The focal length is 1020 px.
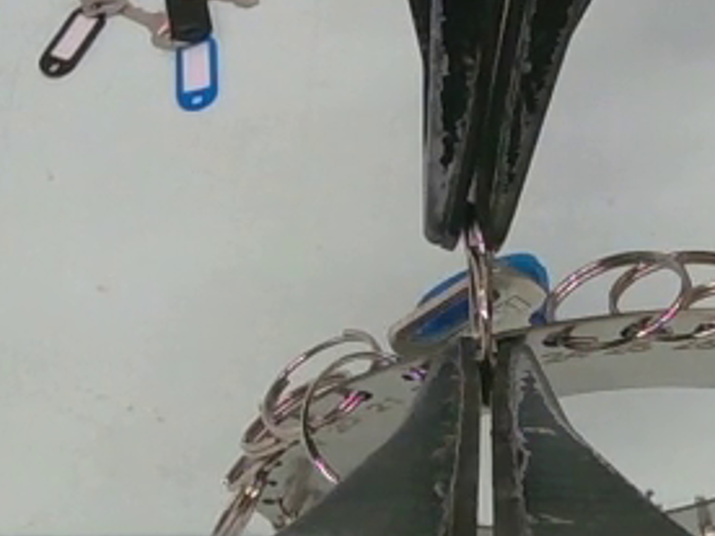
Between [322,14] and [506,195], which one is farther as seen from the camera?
[322,14]

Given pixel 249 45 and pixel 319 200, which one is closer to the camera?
pixel 319 200

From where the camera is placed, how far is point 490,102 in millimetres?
137

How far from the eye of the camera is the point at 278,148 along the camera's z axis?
1.656ft

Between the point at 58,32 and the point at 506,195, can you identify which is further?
the point at 58,32

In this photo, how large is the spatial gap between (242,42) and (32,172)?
126mm

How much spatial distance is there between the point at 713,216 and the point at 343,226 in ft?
0.550

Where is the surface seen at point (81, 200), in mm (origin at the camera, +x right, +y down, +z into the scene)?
(-135, -34, 525)

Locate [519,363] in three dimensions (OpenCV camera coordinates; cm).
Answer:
(2.2, 1.3, 13.3)

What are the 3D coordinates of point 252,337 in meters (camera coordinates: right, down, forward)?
(-0.045, 0.031, 0.461)

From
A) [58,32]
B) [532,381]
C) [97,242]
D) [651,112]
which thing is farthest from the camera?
[58,32]

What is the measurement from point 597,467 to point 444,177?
0.060 meters

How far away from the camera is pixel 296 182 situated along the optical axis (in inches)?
19.39

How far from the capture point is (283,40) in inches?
21.12

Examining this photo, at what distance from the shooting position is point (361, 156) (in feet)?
1.603

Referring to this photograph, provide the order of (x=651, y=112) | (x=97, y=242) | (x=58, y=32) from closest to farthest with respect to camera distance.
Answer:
(x=651, y=112)
(x=97, y=242)
(x=58, y=32)

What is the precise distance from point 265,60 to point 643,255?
0.237m

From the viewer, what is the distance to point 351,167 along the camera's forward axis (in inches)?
19.20

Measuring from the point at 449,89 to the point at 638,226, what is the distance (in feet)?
1.031

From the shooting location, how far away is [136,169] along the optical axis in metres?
0.524

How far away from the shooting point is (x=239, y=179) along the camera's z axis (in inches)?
19.77

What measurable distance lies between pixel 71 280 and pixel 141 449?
0.098 m

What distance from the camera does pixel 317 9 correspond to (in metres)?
0.540
